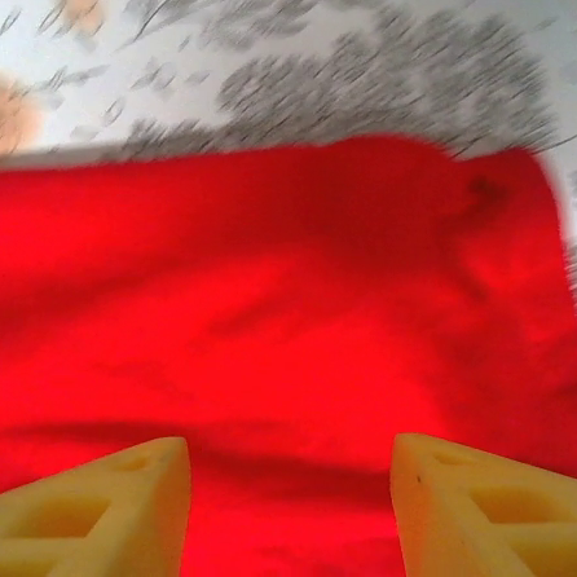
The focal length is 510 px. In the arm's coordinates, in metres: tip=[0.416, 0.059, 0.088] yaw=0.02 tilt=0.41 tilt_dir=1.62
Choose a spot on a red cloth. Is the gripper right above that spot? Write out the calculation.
Red cloth: at (256, 305)
Going straight down, the gripper lands at: (292, 368)
Gap right in the image ~ -0.011 m
Gap up in the image ~ 0.020 m
Image right, in the arm's axes = (cos(yaw), sin(yaw)) = (cos(0.02), sin(0.02)) = (1.000, 0.020)
Image up, in the arm's axes = (-sin(yaw), cos(yaw)) = (-0.020, 1.000)
Move = gap right * image right + gap up * image up = -0.011 * (1.000, 0.020) + 0.020 * (-0.020, 1.000) = (-0.011, 0.020) m
Goal = tip + move = (0.416, 0.059) + (-0.011, 0.020) = (0.405, 0.079) m
Length of the move = sqrt((-0.011)**2 + 0.020**2) = 0.023 m
Lined up (within 0.02 m)? 0.023 >= 0.02, so no
